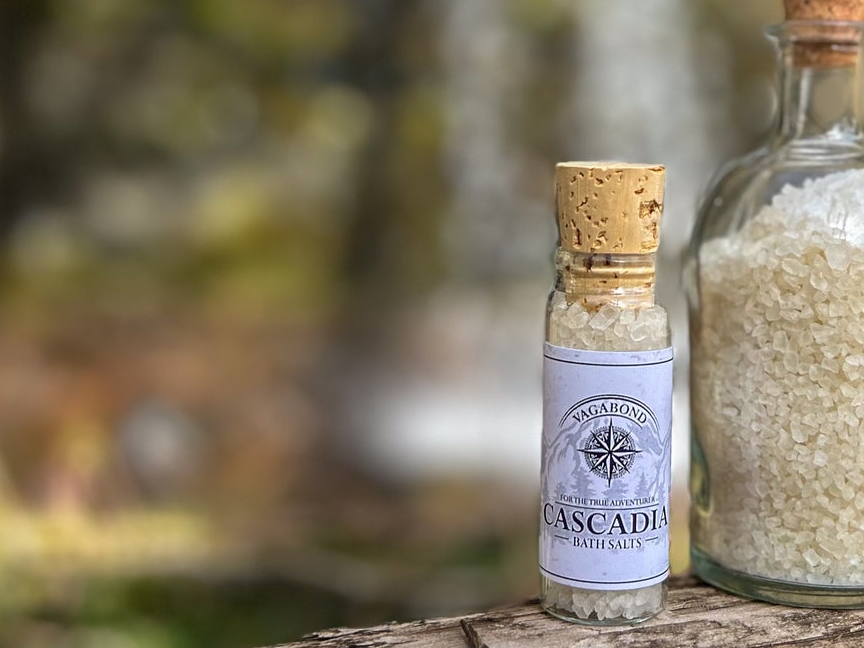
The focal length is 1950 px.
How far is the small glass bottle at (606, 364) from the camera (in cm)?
44.2
